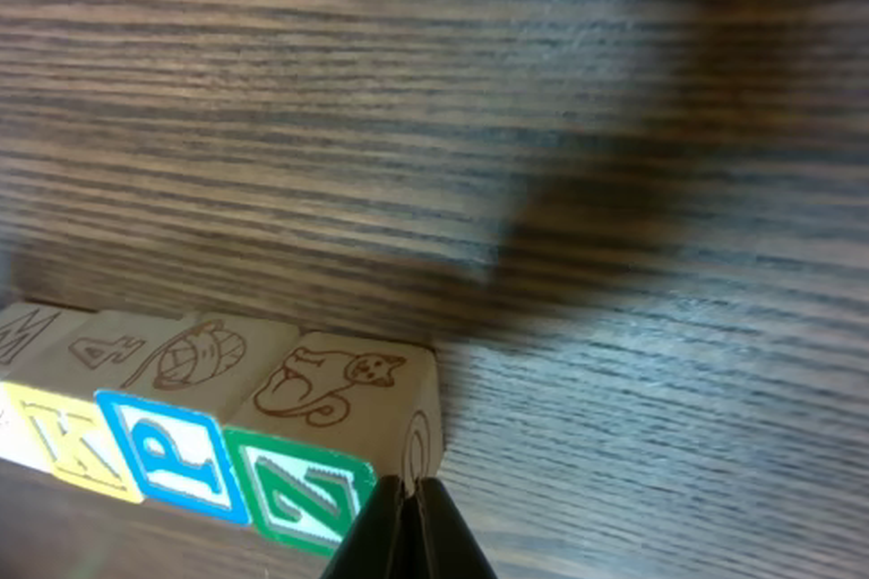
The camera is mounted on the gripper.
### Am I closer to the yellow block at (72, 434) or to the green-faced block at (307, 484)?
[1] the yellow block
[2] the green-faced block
[2]

